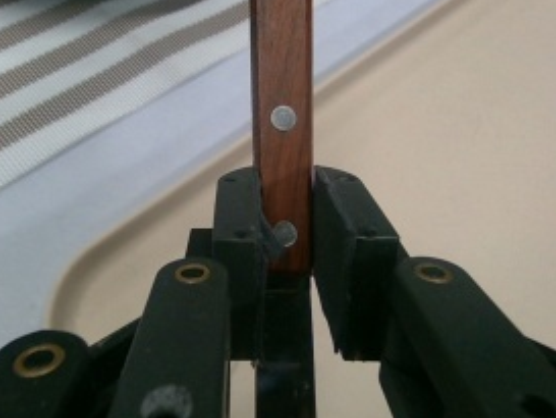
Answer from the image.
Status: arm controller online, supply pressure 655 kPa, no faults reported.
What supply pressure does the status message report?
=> 655 kPa
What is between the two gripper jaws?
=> A wooden handle
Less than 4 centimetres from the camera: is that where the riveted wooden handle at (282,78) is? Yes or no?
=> no
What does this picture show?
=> A dark gripper has its jaws around a riveted wooden handle, with a beige tray and a striped cloth or mat in view.
